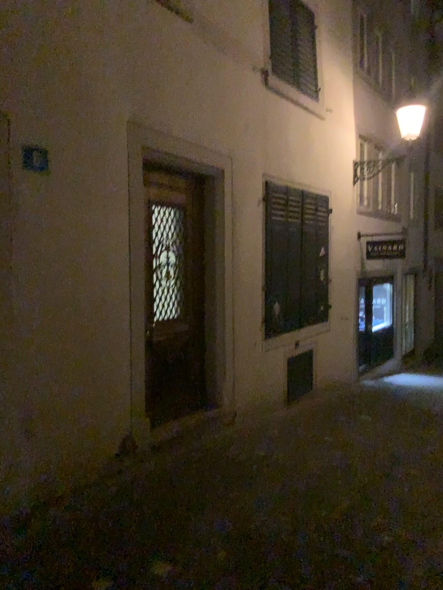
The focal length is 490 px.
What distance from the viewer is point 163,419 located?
4844 millimetres

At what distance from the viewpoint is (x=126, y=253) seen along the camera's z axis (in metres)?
4.15

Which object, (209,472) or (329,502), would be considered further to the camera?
(209,472)

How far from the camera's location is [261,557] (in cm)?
298

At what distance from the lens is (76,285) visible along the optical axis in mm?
3596

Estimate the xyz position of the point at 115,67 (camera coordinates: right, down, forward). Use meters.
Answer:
(-0.83, -1.75, 3.88)

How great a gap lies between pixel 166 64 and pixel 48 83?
1.48 m

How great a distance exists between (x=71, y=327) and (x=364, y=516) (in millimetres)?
2545

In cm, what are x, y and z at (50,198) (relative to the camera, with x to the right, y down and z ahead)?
(-117, -62, 337)

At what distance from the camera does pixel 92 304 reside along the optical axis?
3775 millimetres

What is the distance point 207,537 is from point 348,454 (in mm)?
1807

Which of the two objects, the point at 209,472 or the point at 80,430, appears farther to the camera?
the point at 209,472

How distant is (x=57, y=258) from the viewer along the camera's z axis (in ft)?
11.3

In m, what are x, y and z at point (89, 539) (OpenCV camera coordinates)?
(-0.82, 1.58, 3.08)

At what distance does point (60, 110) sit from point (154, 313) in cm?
214

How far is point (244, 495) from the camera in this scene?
361cm

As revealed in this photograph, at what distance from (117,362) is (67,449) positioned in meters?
0.81

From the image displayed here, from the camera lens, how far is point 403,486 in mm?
3945

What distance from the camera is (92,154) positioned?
146 inches

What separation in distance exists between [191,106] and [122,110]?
94cm

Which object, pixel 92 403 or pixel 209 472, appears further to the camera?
pixel 209 472
